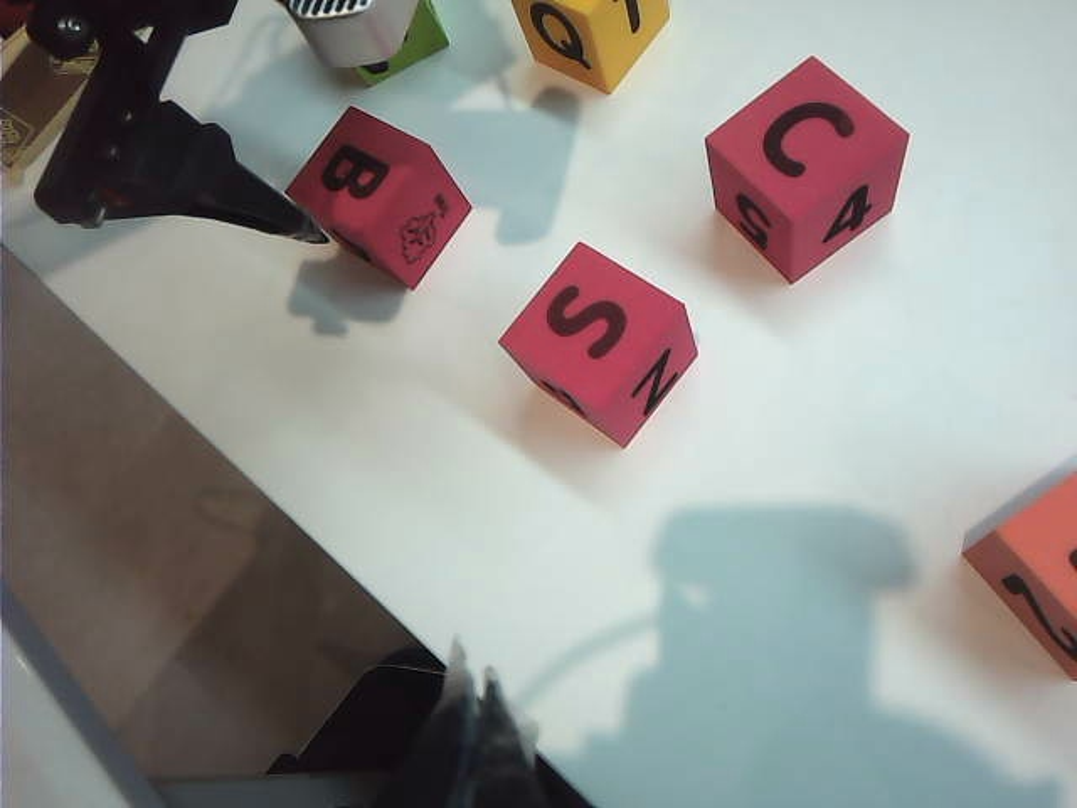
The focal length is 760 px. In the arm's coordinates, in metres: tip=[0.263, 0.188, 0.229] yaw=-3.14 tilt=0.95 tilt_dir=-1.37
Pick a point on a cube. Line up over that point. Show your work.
Cube: pixel (376, 186)
Spot straight below the gripper: (681, 704)
Offset right in the picture ~ -0.115 m
Offset up in the picture ~ 0.205 m
Picture right, in the arm's axes = (cos(yaw), sin(yaw)) = (cos(-3.14), sin(-3.14)) = (-1.000, -0.002)
Picture up, in the arm's axes = (-sin(yaw), cos(yaw)) = (0.002, -1.000)
Move = offset right * picture right + offset up * picture up = -0.115 * (-1.000, -0.002) + 0.205 * (0.002, -1.000) = (0.115, -0.205) m
New position = tip + move = (0.263, 0.188) + (0.115, -0.205) = (0.378, -0.017) m
Length of the move = sqrt(0.115**2 + (-0.205)**2) = 0.235 m
Lined up before the move (within 0.02 m)? 0.235 >= 0.02, so no
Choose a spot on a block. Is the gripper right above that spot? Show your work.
Block: pixel (805, 164)
Spot straight below the gripper: (681, 704)
Offset right in the picture ~ 0.059 m
Offset up in the picture ~ 0.182 m
Picture right, in the arm's axes = (cos(yaw), sin(yaw)) = (cos(-3.14), sin(-3.14)) = (-1.000, -0.002)
Picture up, in the arm's axes = (-sin(yaw), cos(yaw)) = (0.002, -1.000)
Move = offset right * picture right + offset up * picture up = 0.059 * (-1.000, -0.002) + 0.182 * (0.002, -1.000) = (-0.059, -0.182) m
New position = tip + move = (0.263, 0.188) + (-0.059, -0.182) = (0.204, 0.006) m
Length of the move = sqrt((-0.059)**2 + (-0.182)**2) = 0.191 m
Lined up (within 0.02 m)? 0.191 >= 0.02, so no
